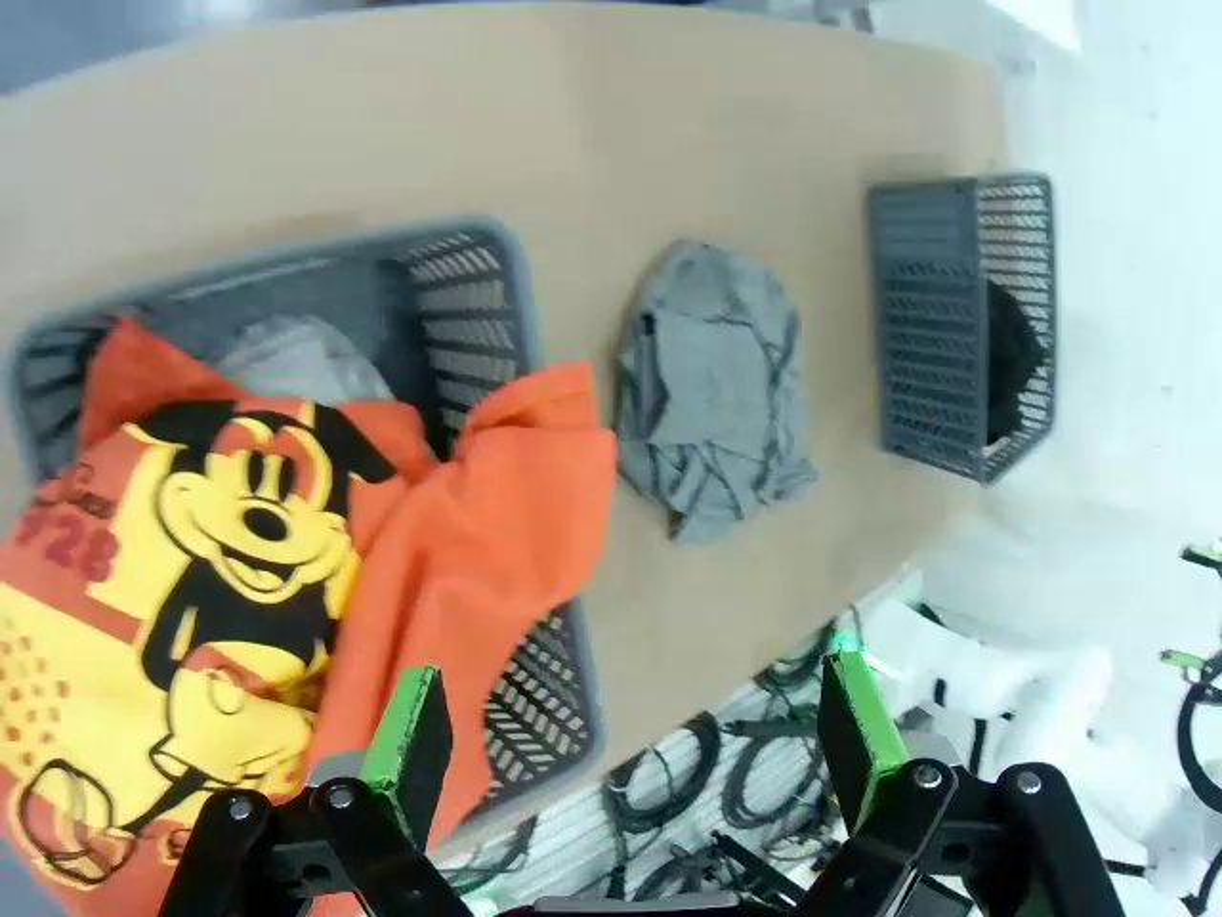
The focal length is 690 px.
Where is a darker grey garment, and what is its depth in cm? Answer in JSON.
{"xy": [711, 421], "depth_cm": 49.3}
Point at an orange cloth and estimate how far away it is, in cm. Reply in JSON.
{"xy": [226, 583], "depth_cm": 21.2}
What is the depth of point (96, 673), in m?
0.179
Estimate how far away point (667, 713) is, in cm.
59.6
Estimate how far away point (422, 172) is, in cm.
37.7
